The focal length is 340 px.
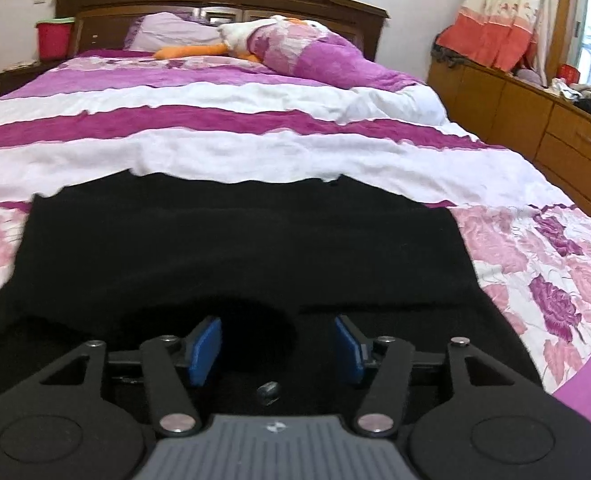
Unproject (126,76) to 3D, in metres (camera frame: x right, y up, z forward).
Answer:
(-0.566, 0.562, 0.940)

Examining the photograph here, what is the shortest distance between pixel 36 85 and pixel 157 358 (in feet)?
4.234

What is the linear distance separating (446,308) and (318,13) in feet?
7.055

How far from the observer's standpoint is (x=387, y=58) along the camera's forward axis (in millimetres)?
2115

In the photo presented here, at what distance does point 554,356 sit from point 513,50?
2.180m

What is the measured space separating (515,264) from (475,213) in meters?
0.092

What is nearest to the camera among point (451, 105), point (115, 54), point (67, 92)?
point (67, 92)

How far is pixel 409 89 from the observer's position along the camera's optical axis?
0.882 m

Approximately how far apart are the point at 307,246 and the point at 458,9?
275.6 cm

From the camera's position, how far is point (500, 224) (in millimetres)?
414

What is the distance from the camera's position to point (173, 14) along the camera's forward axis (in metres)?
1.503

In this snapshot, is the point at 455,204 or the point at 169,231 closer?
the point at 169,231

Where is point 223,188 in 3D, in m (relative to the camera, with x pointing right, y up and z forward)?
(-0.076, 0.054, 0.347)

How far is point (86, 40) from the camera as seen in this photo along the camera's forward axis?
1.407 meters

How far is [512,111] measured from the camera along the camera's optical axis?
153.1cm

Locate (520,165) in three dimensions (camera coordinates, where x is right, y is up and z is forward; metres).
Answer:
(0.524, 0.174, 0.637)

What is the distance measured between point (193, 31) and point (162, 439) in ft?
6.327

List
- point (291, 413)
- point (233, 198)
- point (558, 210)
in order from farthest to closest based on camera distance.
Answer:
1. point (558, 210)
2. point (233, 198)
3. point (291, 413)

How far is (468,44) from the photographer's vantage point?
5.968 ft

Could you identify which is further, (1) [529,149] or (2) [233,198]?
(1) [529,149]

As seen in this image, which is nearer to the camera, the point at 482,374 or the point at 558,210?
the point at 482,374

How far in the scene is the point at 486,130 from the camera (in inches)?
68.76

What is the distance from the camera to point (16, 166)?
0.318 m
